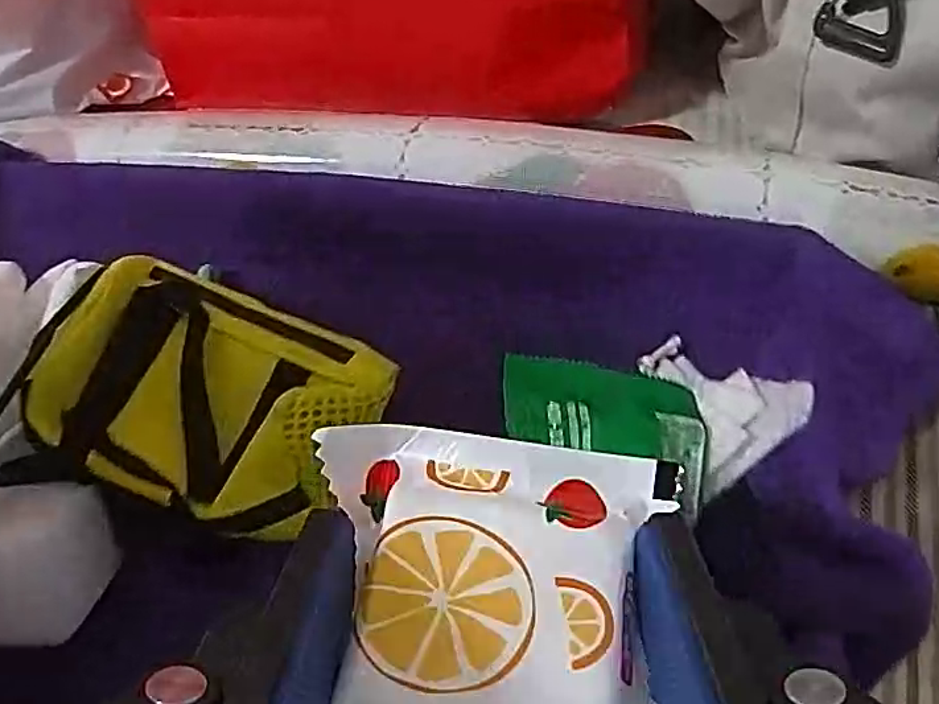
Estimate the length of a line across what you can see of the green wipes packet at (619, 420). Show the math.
Real size ≈ 5.7 cm
Opposite edges: (501, 376), (705, 453)
Apparent size = √((705 - 501)² + (453 - 376)²) = 218 px
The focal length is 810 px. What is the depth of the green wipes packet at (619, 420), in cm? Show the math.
Depth = focal length · real size / apparent size = 810 · 5.7 / 218 = 21.2 cm
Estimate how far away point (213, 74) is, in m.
0.353
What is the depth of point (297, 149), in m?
0.283
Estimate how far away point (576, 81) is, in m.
0.317
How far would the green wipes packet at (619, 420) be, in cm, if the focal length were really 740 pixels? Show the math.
Depth = focal length · real size / apparent size = 740 · 5.7 / 218 = 19.3 cm
